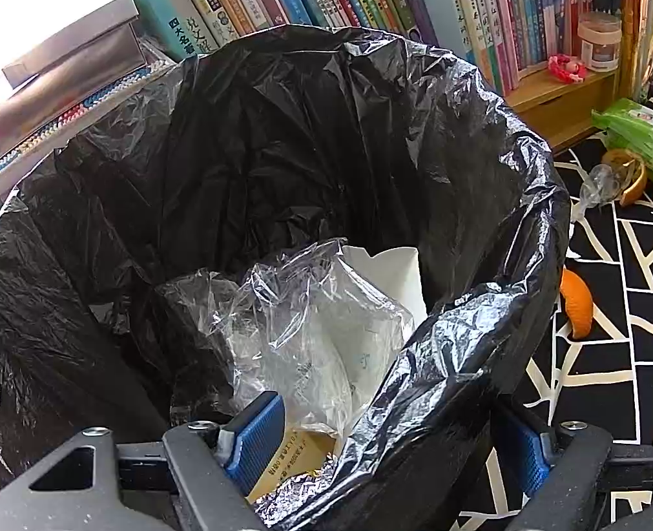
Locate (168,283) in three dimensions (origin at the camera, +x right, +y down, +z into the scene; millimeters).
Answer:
(-102, 11, 302)

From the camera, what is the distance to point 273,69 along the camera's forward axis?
281 mm

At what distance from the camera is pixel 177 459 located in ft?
0.266

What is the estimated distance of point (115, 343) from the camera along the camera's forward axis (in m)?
0.275

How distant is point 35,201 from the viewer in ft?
0.777

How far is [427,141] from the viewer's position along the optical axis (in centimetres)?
25.0

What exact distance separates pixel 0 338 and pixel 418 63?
0.258 m

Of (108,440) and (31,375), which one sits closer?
(108,440)

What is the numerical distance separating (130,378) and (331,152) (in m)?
0.186

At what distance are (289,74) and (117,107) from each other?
10.5 centimetres

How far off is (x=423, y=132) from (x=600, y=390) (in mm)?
241

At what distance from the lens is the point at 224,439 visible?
0.100 meters

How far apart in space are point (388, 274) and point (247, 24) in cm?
24.2

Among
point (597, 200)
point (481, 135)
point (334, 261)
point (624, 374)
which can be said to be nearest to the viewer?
point (481, 135)

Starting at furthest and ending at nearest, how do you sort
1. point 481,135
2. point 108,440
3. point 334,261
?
point 334,261 > point 481,135 > point 108,440

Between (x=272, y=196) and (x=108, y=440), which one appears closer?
(x=108, y=440)

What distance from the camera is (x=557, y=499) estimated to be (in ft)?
0.212

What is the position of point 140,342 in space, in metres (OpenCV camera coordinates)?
(-0.120, 0.047, 0.292)

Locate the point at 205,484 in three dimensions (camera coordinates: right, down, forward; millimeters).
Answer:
(-21, 36, 73)

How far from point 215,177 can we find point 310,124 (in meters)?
0.067

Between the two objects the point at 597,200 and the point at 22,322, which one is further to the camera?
the point at 597,200

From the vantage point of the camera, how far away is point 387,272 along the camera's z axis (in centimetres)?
29.9

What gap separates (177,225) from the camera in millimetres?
293
